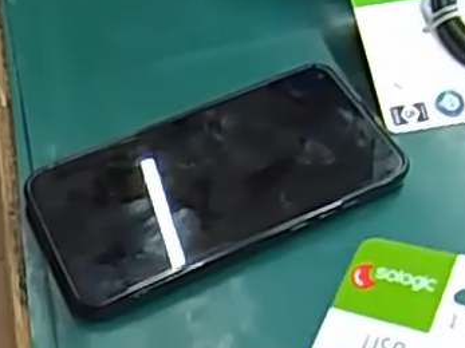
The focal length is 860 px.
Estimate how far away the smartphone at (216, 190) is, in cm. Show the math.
Opposite edges: (45, 258), (369, 109)
True span across the line of sight ~ 15.7 cm
Apparent span = sqrt((369 - 45)**2 + (258 - 109)**2) = 357 px
Distance from the camera = focal length * true span / apparent span = 860 * 15.7 / 357 = 37.8 cm
